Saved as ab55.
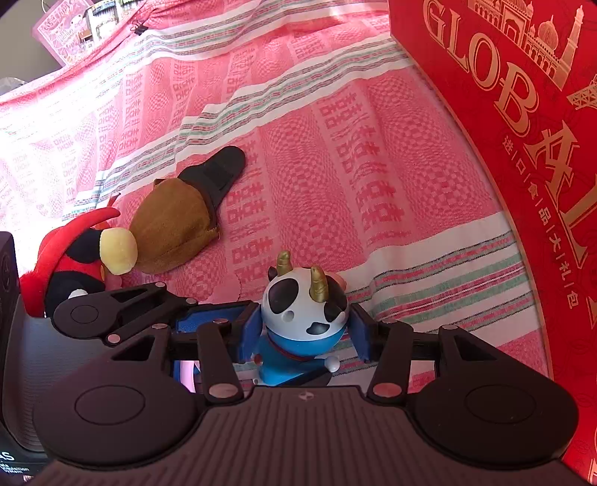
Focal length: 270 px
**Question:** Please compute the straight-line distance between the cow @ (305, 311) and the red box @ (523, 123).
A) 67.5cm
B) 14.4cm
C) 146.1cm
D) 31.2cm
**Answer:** B

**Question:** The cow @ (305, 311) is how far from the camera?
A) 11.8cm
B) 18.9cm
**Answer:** A

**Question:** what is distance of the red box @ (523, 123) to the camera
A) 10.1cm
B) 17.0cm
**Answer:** A

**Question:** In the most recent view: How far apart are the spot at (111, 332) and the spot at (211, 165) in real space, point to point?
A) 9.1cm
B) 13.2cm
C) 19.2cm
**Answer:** C

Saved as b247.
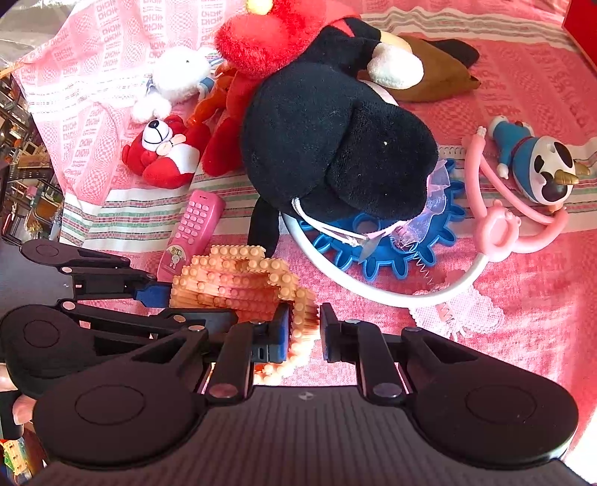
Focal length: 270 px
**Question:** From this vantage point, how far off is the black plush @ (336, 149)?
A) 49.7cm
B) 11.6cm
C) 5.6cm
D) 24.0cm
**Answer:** B

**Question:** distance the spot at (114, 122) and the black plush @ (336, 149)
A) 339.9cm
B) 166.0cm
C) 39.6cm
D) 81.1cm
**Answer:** C

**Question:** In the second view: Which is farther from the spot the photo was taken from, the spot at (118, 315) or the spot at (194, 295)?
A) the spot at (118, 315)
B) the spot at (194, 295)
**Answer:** B

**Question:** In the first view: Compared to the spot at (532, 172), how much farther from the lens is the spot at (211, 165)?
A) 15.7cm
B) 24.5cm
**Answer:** A

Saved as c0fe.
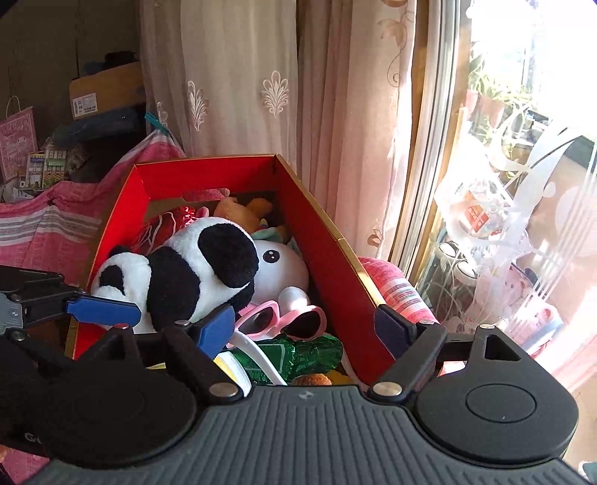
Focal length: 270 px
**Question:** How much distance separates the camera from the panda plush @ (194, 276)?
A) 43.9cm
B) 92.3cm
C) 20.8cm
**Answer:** C

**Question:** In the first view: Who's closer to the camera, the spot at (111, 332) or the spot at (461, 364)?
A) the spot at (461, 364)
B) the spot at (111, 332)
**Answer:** A

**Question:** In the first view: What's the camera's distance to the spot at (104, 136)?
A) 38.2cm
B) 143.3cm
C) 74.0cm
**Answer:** A

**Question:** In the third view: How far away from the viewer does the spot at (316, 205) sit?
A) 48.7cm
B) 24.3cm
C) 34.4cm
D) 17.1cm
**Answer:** C

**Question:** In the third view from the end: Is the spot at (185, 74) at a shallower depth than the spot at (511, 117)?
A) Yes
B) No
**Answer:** B

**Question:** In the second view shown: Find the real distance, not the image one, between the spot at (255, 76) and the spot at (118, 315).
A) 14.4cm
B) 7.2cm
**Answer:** A

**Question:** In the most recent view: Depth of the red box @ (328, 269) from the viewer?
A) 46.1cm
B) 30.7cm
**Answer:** B

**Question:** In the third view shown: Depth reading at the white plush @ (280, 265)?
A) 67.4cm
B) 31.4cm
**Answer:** B

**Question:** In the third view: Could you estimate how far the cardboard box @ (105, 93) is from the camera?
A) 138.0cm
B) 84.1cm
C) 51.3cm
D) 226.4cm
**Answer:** C

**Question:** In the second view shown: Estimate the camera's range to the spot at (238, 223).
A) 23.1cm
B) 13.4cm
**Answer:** A

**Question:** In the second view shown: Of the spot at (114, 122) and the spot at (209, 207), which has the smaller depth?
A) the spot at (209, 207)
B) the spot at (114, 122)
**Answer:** A

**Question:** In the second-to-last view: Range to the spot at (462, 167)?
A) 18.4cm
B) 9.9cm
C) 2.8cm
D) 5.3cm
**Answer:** A

